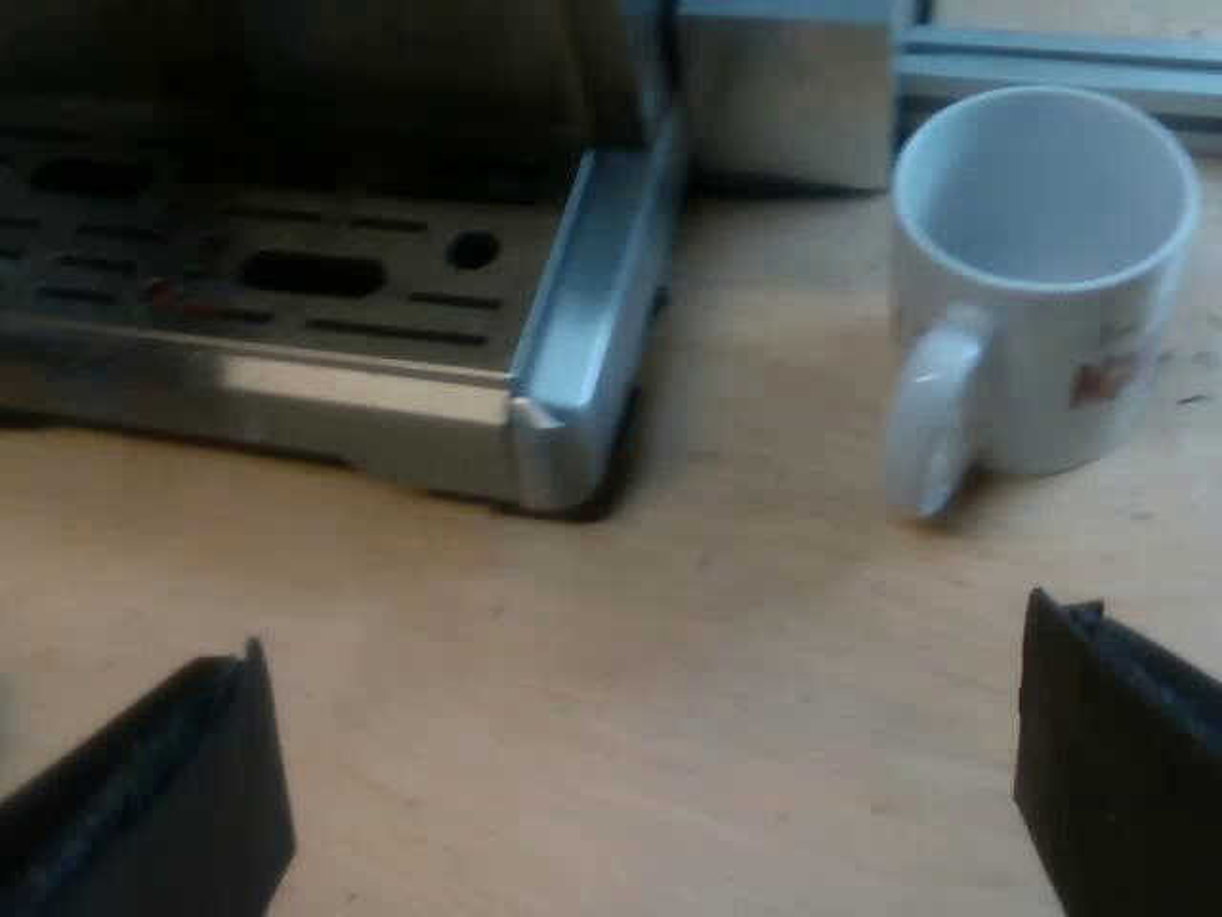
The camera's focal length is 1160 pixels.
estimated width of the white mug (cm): 7.5
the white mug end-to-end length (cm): 11.8
